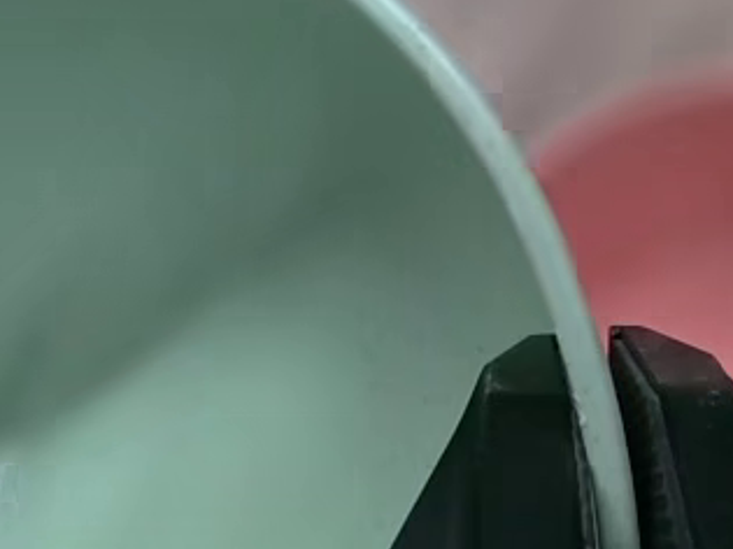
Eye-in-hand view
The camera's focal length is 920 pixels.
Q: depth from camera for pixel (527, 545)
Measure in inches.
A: Roughly 2.4 inches
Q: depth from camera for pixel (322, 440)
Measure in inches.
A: Roughly 4.9 inches
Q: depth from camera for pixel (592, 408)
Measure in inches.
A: Roughly 2.7 inches
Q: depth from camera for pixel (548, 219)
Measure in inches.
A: Roughly 2.7 inches
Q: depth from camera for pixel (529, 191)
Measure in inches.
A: Roughly 2.7 inches
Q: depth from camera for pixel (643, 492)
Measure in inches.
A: Roughly 2.7 inches
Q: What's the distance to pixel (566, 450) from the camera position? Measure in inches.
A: Roughly 2.7 inches
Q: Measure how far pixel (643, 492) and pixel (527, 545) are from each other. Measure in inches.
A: Roughly 0.5 inches
